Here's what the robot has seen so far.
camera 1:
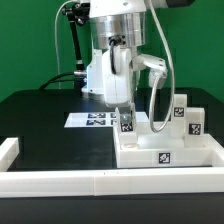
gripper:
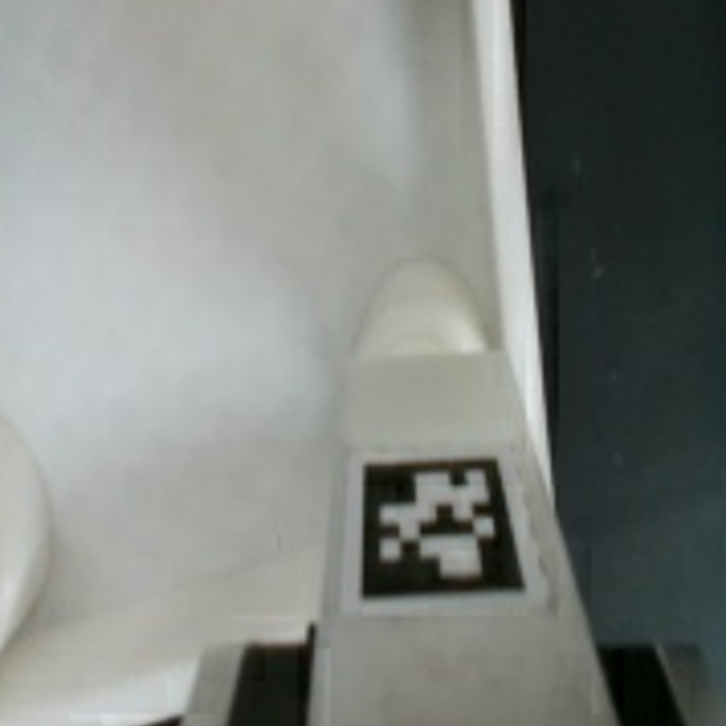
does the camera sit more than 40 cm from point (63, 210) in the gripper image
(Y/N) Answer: N.
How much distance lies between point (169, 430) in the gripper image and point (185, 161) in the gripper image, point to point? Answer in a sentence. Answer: The segment joining point (169, 430) in the gripper image and point (185, 161) in the gripper image has a length of 3.8 cm.
